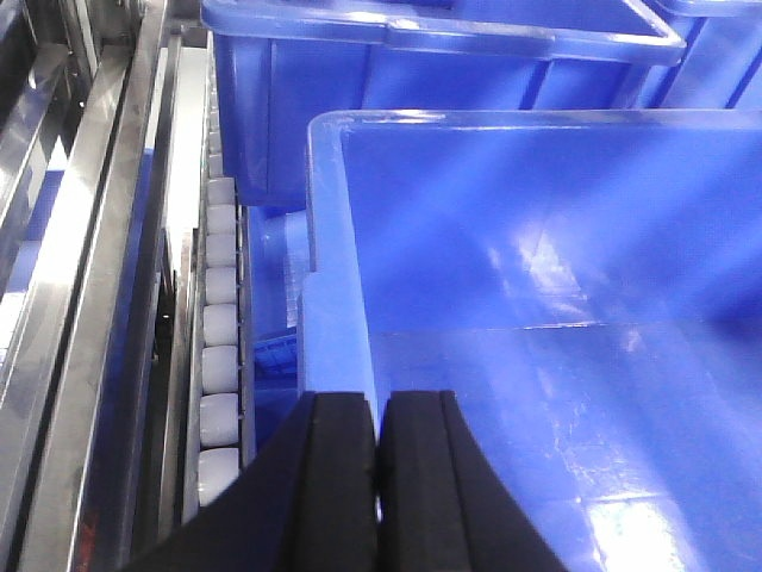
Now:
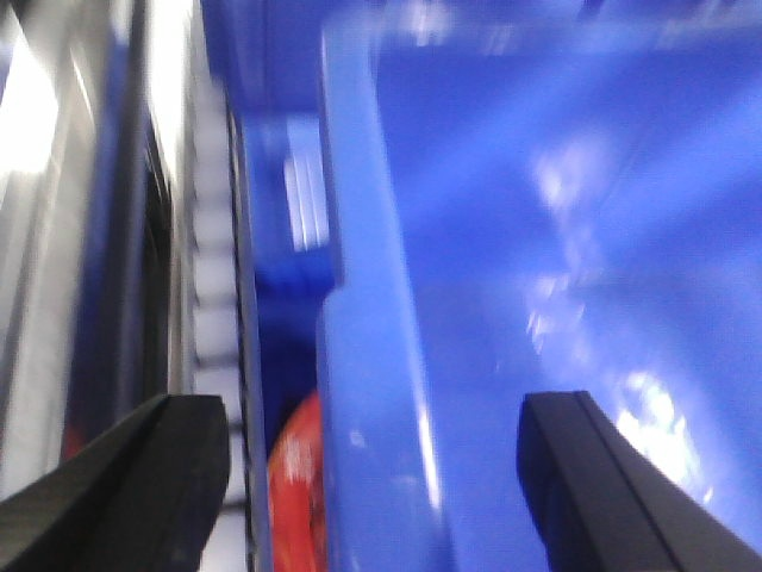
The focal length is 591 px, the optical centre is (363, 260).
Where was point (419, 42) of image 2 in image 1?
[380, 126]
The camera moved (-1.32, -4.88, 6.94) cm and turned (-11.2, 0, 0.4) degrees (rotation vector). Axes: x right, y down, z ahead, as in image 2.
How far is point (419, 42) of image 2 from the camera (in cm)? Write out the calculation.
Same point in image 1: (380, 126)
Lens distortion: small
Without the rotation = (380, 126) rotated by (11.2, 0, -0.4) degrees = (380, -3)
Parallax in y = -3 - 42 = -45 px
Pixels from centre = -3 - 260 = -263 px
Depth = (focal length · move down - pixels from centre · move ahead) / parallax = (591 · (-4.88) - (-263) · 6.94) / (-45) = (-2884.08 - (-1825.22)) / (-45) = -1058.86 / (-45) = 23.5 cm
